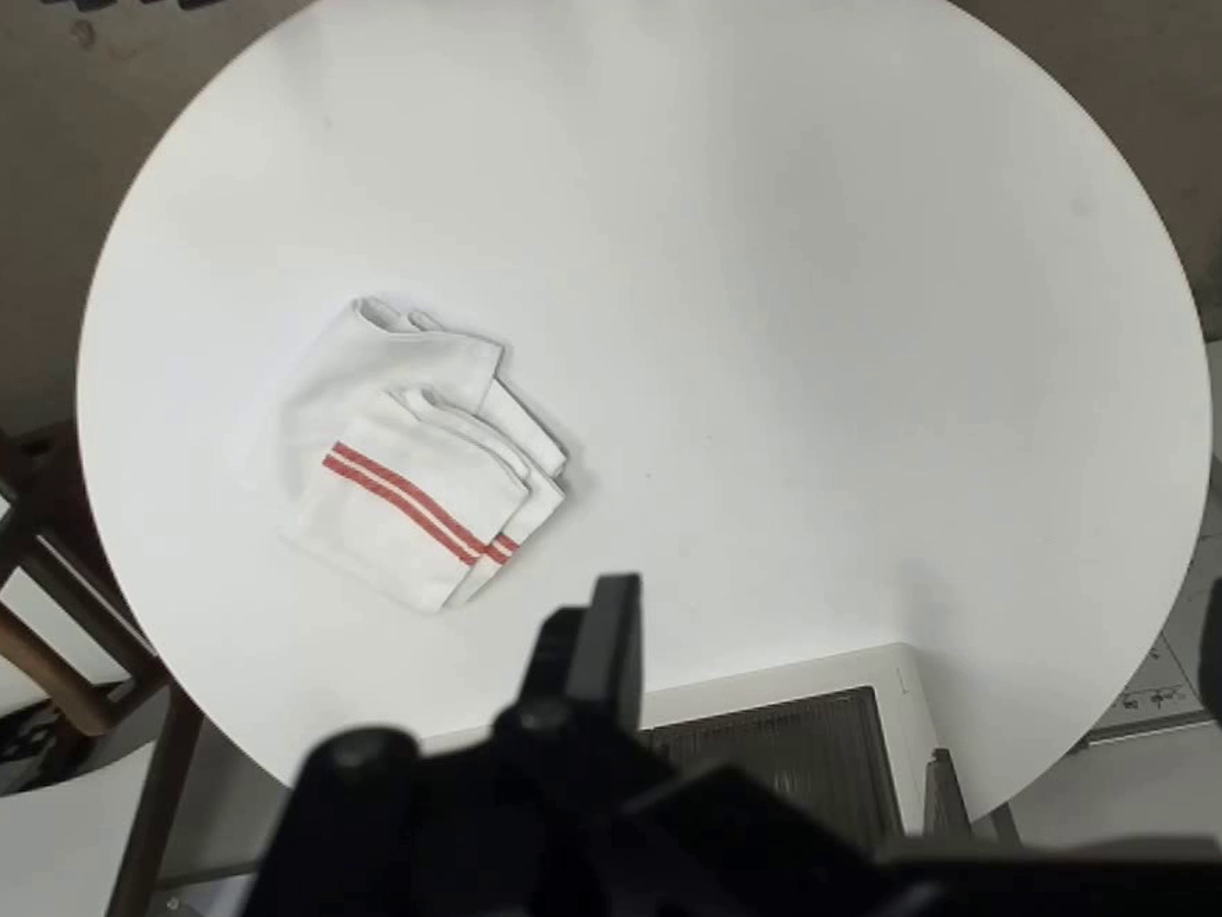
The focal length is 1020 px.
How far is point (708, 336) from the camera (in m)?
0.739
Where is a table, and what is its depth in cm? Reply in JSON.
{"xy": [806, 279], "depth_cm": 71.5}
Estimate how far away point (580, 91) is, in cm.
65.0
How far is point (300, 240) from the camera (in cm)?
70.4
